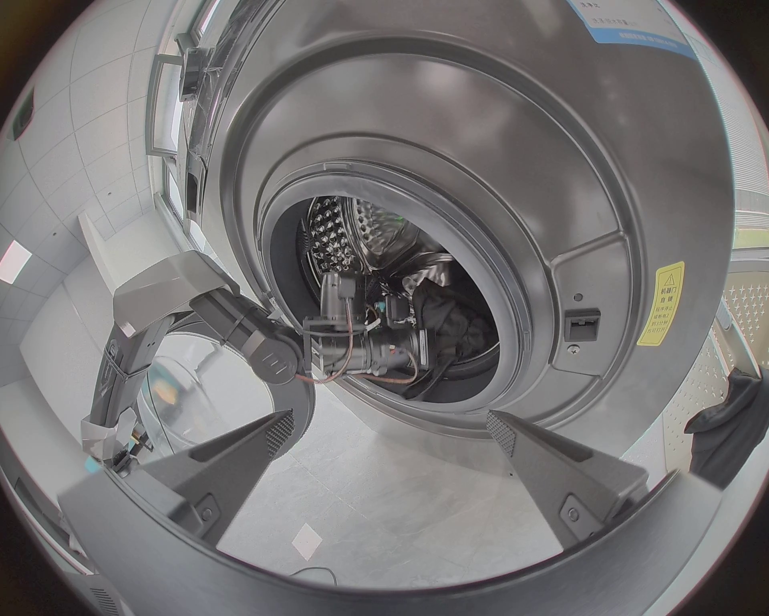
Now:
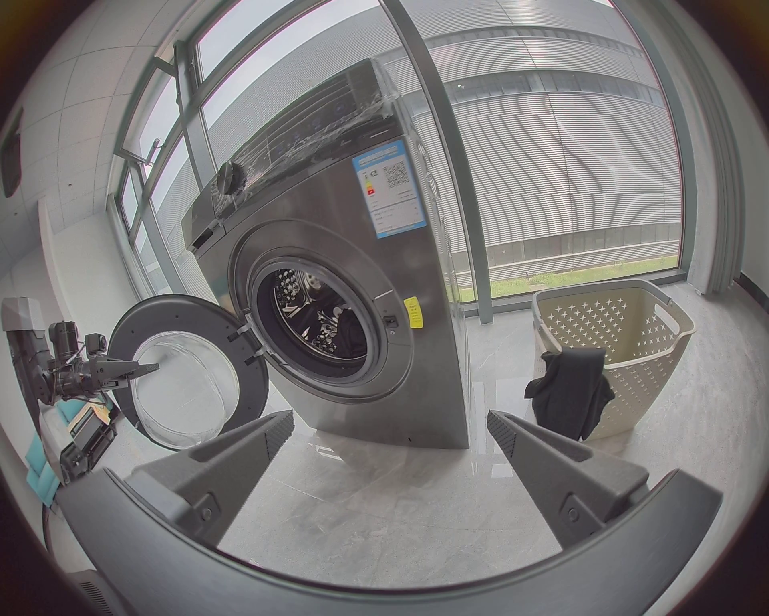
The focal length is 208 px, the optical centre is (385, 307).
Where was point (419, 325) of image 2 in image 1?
[657, 341]
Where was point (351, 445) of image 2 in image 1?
[423, 462]
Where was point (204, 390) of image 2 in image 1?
[225, 408]
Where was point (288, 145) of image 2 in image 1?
out of view
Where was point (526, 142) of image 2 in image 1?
out of view
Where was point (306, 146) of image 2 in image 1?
out of view
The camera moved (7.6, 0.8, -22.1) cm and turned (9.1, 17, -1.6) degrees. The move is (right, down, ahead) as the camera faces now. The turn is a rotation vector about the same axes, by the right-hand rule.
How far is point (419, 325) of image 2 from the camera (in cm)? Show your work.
Same point in image 1: (657, 341)
Lens distortion: too large to triangulate
Depth by eye ≈ 32.3 cm
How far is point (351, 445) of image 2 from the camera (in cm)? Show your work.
Same point in image 1: (423, 462)
Lens distortion: too large to triangulate
Depth by eye ≈ 62.9 cm
